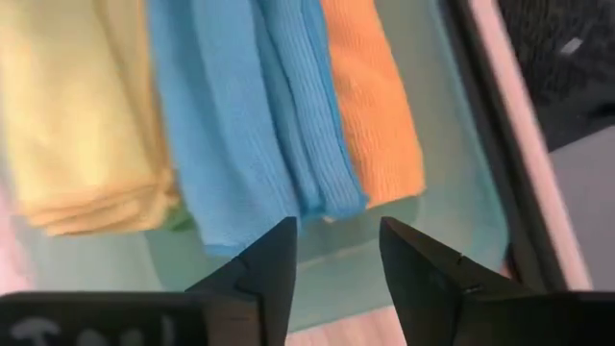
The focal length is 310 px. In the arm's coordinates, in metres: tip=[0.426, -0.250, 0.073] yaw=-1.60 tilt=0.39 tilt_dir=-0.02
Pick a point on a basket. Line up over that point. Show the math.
Basket: pixel (452, 192)
Going straight down, the gripper lands at: (333, 217)
Offset right in the picture: about 0.077 m
Offset up in the picture: about 0.010 m
Picture right, in the arm's axes = (cos(yaw), sin(yaw)) = (cos(-1.60), sin(-1.60)) = (-0.029, -1.000)
Picture up, in the arm's axes = (-sin(yaw), cos(yaw)) = (1.000, -0.029)
Move = offset right * picture right + offset up * picture up = 0.077 * (-0.029, -1.000) + 0.010 * (1.000, -0.029) = (0.008, -0.077) m
Target = tip + move = (0.426, -0.250) + (0.008, -0.077) = (0.434, -0.327) m
Distance to move = sqrt(0.008^2 + (-0.077)^2) = 0.077 m
Lined up before the move (within 0.02 m)? 0.077 >= 0.02, so no
